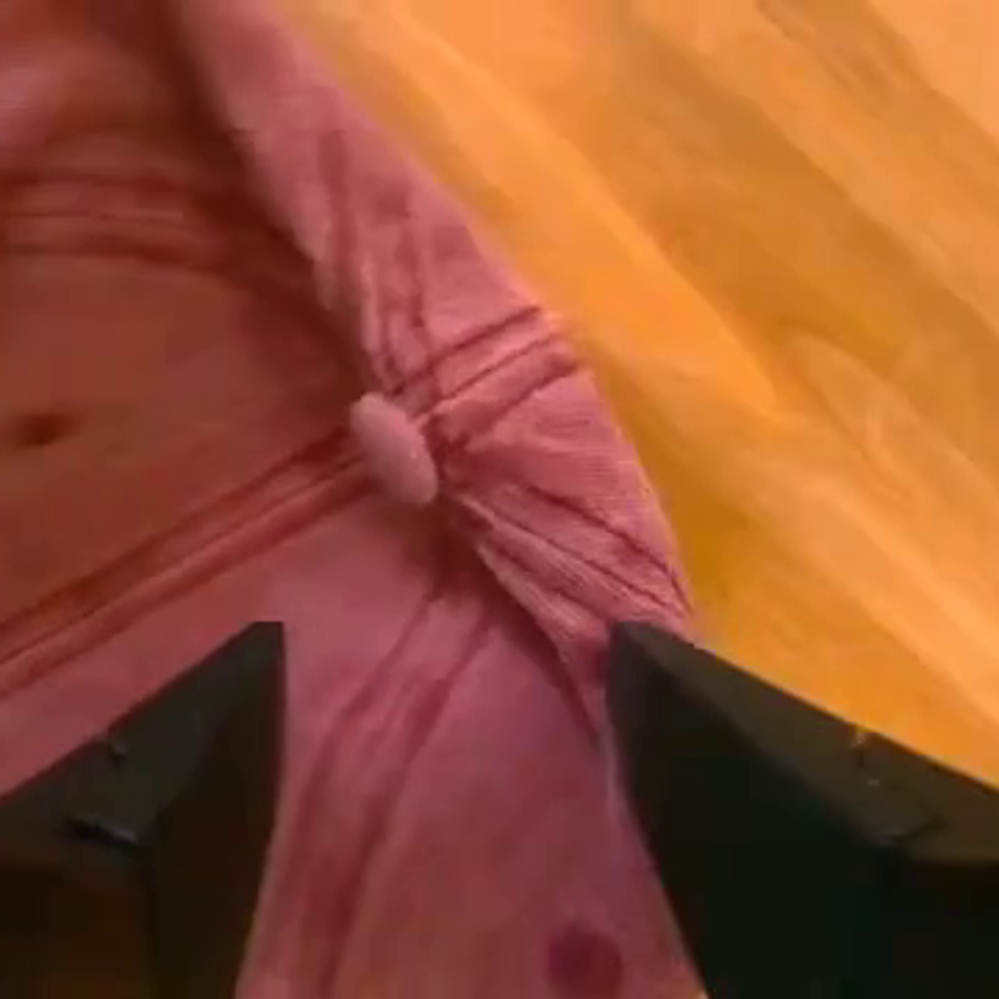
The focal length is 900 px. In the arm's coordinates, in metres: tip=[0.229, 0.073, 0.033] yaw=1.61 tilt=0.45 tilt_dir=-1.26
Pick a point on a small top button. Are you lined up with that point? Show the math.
Small top button: pixel (395, 442)
Spot straight below the gripper: (529, 554)
Offset right in the picture ≈ -0.023 m
Offset up in the picture ≈ 0.013 m
Picture right, in the arm's axes = (cos(yaw), sin(yaw)) = (cos(1.61), sin(1.61)) = (-0.039, 0.999)
Picture up, in the arm's axes = (-sin(yaw), cos(yaw)) = (-0.999, -0.039)
Move = offset right · picture right + offset up · picture up = -0.023 · (-0.039, 0.999) + 0.013 · (-0.999, -0.039) = (-0.012, -0.023) m
Target = tip + move = (0.229, 0.073) + (-0.012, -0.023) = (0.217, 0.050) m
Distance to move = √((-0.012)² + (-0.023)²) = 0.026 m
Lined up (within 0.02 m)? 0.026 ≥ 0.02, so no
